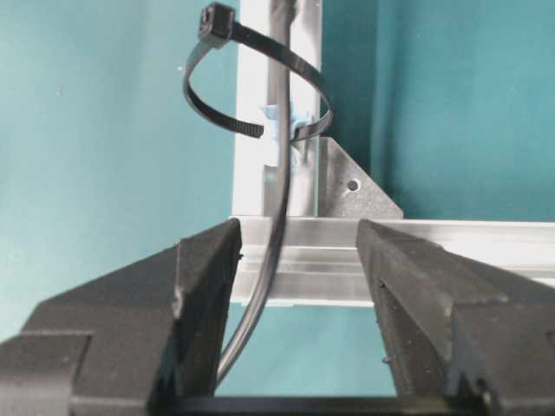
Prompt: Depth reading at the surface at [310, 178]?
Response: roughly 7.8 inches

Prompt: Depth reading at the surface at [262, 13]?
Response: roughly 8.3 inches

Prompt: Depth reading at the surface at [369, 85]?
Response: roughly 9.1 inches

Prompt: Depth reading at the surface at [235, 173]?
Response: roughly 7.8 inches

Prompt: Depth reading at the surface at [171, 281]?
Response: roughly 3.6 inches

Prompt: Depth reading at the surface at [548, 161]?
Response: roughly 8.7 inches

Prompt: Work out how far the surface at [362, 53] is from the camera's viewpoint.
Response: roughly 9.2 inches

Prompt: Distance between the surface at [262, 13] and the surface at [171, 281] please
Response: roughly 5.8 inches

